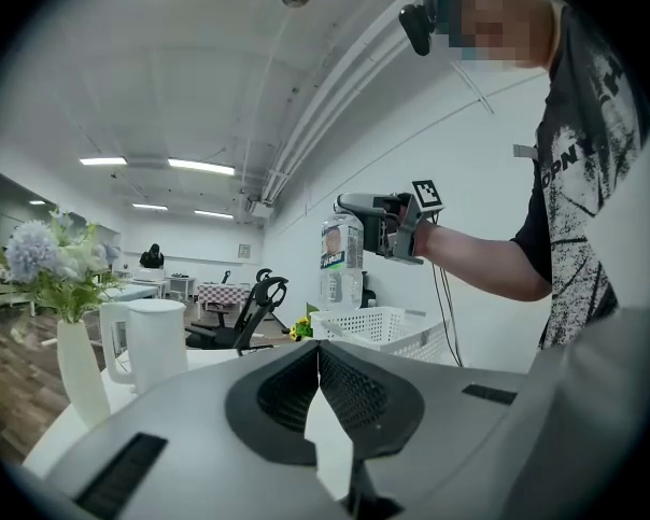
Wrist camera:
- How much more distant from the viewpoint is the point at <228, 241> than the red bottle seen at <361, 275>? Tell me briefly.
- I don't see a red bottle.
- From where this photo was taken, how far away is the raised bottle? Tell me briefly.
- That's 0.8 feet.
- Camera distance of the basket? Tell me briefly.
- Around 1.9 feet.
